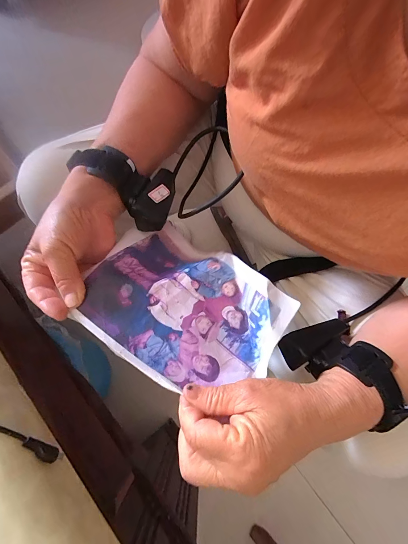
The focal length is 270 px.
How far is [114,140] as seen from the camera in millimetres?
278

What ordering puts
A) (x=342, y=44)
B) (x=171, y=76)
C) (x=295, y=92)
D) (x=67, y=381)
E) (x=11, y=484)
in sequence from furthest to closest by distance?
(x=67, y=381)
(x=171, y=76)
(x=11, y=484)
(x=295, y=92)
(x=342, y=44)

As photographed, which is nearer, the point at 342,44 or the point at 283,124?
the point at 342,44

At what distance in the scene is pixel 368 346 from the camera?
9.23 inches

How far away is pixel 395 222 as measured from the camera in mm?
206

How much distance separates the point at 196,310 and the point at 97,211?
13.2 centimetres

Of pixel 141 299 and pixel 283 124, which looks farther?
pixel 141 299

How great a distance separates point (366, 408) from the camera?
0.203m

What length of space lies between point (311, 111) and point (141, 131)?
0.582ft

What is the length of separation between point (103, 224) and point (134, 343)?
0.117 metres

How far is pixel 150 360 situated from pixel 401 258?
22.5cm

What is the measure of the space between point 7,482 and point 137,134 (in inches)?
12.62

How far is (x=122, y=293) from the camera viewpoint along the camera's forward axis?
24.5 centimetres

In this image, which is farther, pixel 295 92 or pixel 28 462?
pixel 28 462

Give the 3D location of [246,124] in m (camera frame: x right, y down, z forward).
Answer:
(0.034, -0.120, 0.221)

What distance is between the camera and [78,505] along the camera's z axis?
21.9 cm

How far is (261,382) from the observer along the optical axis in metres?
0.207

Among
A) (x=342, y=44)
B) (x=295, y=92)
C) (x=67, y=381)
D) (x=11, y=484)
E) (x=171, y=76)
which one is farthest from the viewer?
(x=67, y=381)

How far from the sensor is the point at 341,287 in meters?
0.338

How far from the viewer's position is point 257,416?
0.185 metres

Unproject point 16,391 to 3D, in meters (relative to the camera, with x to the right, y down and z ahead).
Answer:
(-0.171, 0.110, 0.249)

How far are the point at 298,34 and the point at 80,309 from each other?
247mm

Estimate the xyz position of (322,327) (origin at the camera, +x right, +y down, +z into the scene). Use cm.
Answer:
(12.3, 5.7, 28.2)
